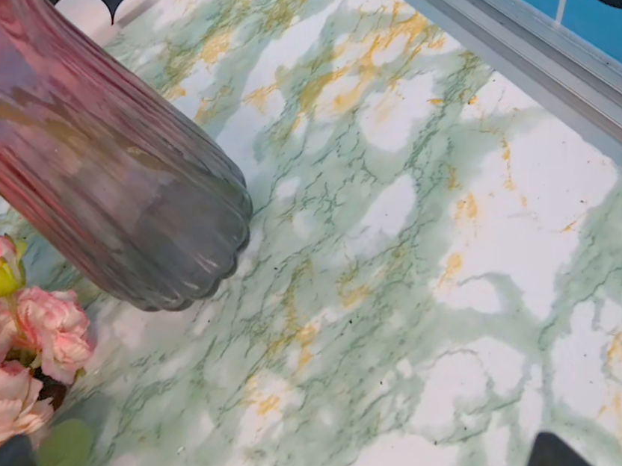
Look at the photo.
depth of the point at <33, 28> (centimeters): 15.3
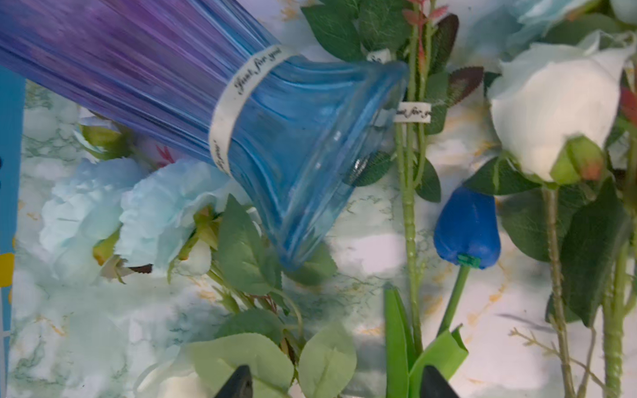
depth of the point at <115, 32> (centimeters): 14.5
